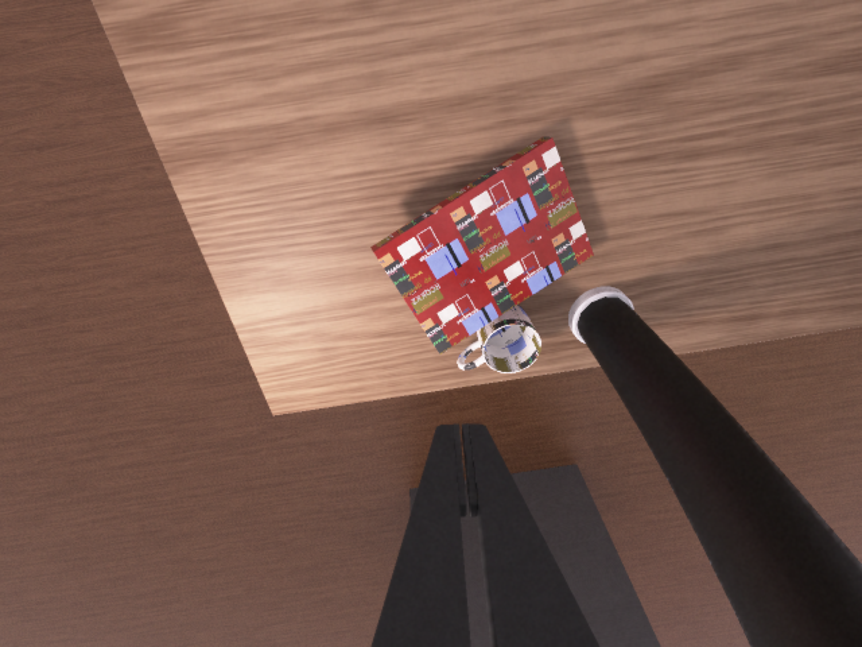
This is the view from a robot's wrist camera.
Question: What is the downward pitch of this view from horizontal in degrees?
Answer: 59°

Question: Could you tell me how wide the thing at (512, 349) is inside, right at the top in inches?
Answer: 3 inches

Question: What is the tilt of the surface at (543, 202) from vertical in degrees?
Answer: 77°

